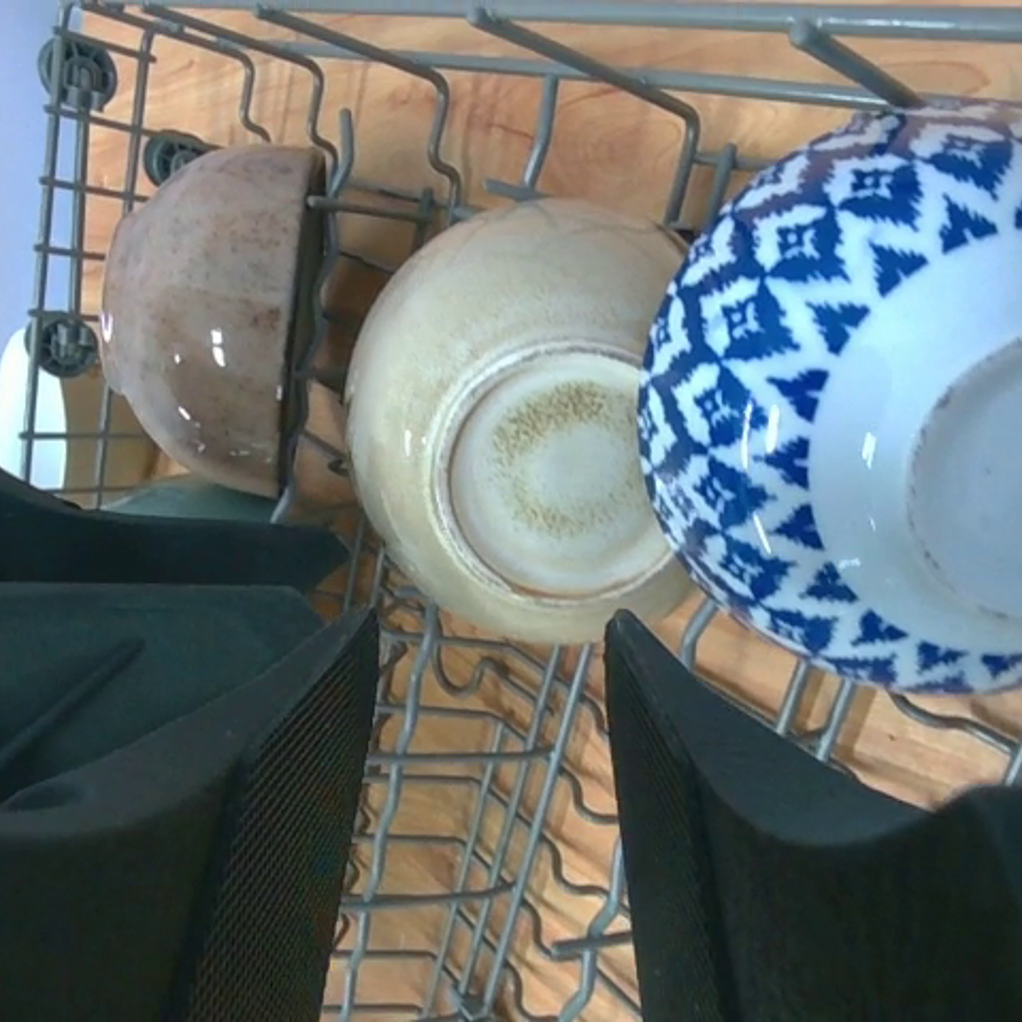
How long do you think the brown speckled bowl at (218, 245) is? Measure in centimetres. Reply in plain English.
Looks like 10.9 centimeters.
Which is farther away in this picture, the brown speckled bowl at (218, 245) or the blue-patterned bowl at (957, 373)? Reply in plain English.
Probably the brown speckled bowl.
